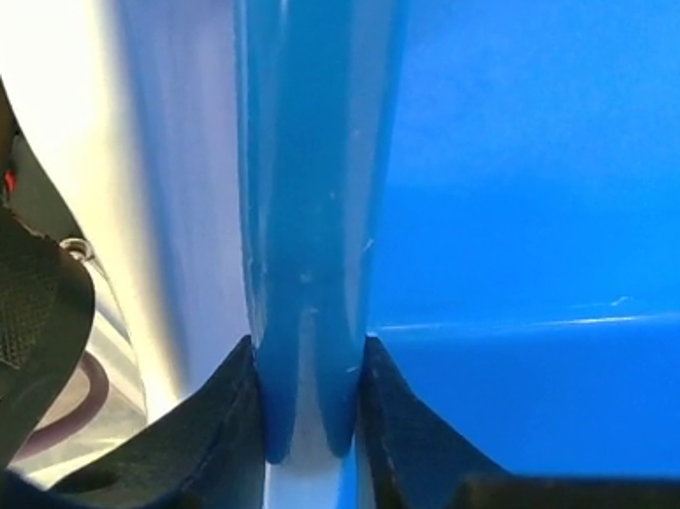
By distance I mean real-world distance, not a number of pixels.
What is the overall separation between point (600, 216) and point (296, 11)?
6.67 inches

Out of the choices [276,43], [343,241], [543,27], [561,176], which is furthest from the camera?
[561,176]

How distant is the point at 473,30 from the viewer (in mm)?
177

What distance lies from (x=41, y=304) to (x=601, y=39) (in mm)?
155

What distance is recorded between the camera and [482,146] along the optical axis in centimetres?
20.3

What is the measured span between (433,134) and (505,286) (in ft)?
0.238

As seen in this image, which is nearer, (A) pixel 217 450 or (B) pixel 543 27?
(A) pixel 217 450

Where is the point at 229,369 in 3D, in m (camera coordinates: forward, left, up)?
(0.120, 0.019, -0.020)

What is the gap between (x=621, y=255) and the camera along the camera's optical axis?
237mm

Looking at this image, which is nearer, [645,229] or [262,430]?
[262,430]

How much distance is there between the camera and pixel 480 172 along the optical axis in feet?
0.688

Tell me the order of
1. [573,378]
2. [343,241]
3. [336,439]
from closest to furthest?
1. [343,241]
2. [336,439]
3. [573,378]

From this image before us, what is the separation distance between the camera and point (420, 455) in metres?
0.082

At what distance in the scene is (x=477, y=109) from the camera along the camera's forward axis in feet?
0.638

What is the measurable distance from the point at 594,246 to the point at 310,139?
168 mm

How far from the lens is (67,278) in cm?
15.9

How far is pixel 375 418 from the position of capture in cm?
10.1

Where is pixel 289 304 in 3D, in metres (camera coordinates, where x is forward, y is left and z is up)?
(0.113, 0.008, -0.008)

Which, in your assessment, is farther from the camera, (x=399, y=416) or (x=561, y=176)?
(x=561, y=176)

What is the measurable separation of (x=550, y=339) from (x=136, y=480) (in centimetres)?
21.1

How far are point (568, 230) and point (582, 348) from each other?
0.053 metres

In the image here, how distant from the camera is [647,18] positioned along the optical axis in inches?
7.04

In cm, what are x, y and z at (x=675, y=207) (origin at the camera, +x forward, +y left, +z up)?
(22.4, -11.1, 1.5)
